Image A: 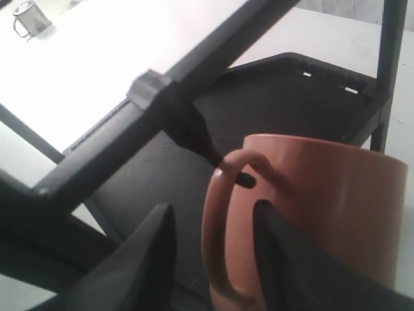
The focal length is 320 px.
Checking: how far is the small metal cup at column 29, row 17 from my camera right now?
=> 104.6 cm
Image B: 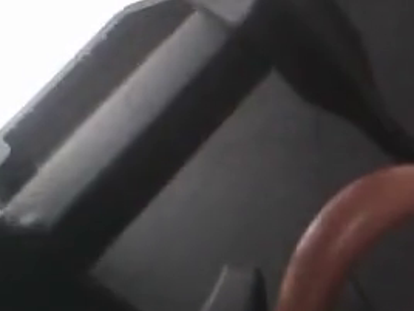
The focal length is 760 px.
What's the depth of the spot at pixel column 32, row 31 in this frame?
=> 70.0 cm
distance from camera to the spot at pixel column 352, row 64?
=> 12.2 cm
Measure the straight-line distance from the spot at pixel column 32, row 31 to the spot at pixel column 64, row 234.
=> 62.1 cm
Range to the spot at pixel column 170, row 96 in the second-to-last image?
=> 10.7 cm
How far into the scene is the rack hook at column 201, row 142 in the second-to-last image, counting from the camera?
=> 12.1 cm
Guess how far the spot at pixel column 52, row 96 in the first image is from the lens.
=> 75.4 cm
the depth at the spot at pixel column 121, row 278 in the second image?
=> 30.2 cm
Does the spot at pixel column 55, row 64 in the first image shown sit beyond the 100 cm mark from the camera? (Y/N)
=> N
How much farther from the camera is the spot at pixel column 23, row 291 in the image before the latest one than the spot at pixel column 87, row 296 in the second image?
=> 33.7 cm
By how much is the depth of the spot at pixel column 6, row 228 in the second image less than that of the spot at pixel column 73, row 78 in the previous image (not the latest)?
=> 67.1 cm
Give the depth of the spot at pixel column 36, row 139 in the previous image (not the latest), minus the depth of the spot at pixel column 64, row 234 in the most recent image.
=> 21.3 cm
